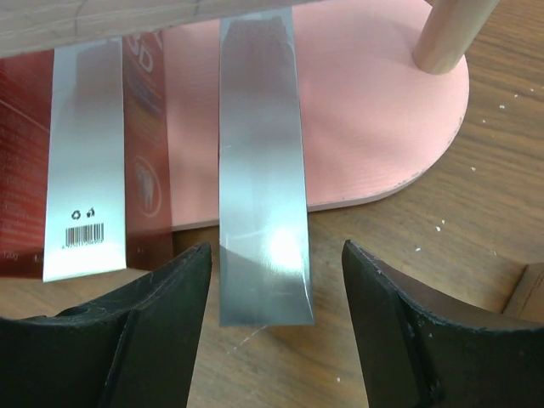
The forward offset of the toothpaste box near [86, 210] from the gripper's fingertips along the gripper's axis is 1.7 cm.
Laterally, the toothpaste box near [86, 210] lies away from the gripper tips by 8.9 cm left.
